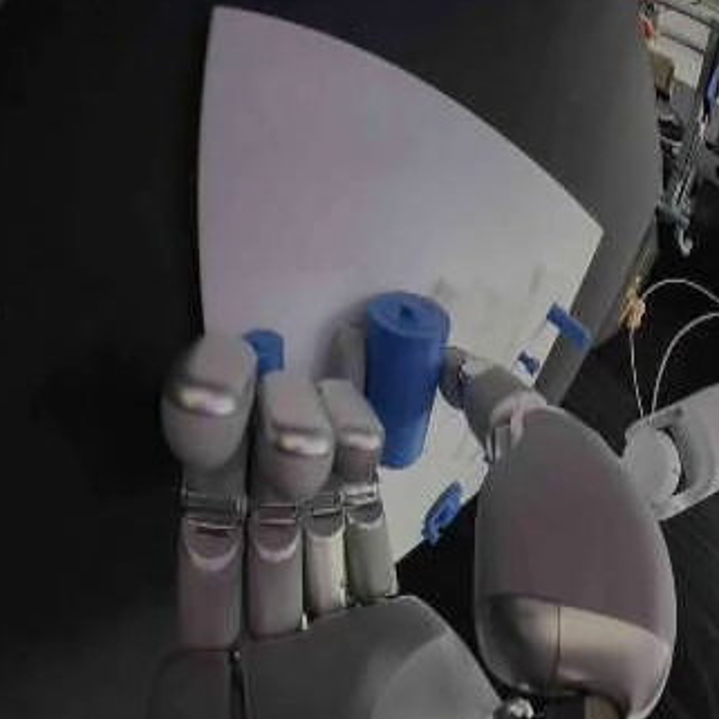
Prompt: Check whether the distance from the camera to the point at x=386, y=368 is below 0.27 m.
Response: yep

Prompt: Which is closer to the camera if you compare the point at x=502, y=278 and the point at x=433, y=433? Use a full sentence.
Response: Of the point at x=502, y=278 and the point at x=433, y=433, the camera is closer to the point at x=502, y=278.

Prompt: What's the camera depth reading for the point at x=444, y=417 (metres)? Use a full sentence.
Response: The depth of the point at x=444, y=417 is 0.223 m.

Prompt: what is distance of the point at x=471, y=216 to the camera
[metres] Use a full sentence.
Response: The point at x=471, y=216 has a depth from the camera of 0.138 m.

